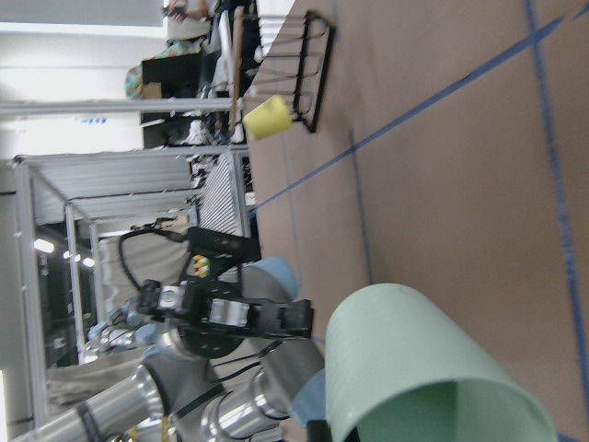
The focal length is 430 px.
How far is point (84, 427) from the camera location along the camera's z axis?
23.77 inches

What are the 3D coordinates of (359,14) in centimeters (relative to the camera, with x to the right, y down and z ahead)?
(10.8, -34.7, 71.9)

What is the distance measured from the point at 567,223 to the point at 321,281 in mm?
662

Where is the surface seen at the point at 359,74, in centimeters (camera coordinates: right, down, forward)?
(11.1, -25.3, 74.0)

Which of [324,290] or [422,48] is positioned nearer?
[422,48]

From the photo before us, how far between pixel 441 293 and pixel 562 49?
1.092 ft

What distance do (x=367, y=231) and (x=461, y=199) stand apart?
0.256m

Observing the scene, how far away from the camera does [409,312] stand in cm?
19.5

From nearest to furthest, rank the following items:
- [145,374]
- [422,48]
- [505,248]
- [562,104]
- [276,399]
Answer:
[562,104]
[505,248]
[276,399]
[422,48]
[145,374]

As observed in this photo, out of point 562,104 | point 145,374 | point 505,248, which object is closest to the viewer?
point 562,104

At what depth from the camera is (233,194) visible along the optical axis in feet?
7.192

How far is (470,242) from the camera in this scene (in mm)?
526

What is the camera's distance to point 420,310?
0.644 ft

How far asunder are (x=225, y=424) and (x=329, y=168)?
0.534 m

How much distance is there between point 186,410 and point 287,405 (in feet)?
0.680

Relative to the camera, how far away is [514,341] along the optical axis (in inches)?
18.77

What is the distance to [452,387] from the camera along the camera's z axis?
0.215m

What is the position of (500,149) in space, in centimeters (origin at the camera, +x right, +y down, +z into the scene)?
(22.4, -7.7, 46.6)

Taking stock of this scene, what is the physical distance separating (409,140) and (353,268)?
309 mm

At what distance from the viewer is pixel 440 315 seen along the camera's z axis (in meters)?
0.195

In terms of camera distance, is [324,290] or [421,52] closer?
[421,52]

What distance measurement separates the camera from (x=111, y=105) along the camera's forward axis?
140.9 centimetres

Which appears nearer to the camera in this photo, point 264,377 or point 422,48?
point 264,377
